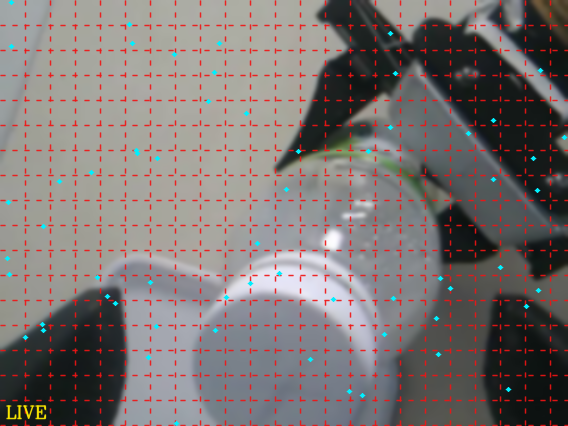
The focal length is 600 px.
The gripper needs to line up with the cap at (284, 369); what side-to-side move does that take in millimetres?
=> 6 mm to the left
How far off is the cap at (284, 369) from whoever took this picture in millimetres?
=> 127 mm
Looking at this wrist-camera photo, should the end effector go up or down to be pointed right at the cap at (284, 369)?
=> down
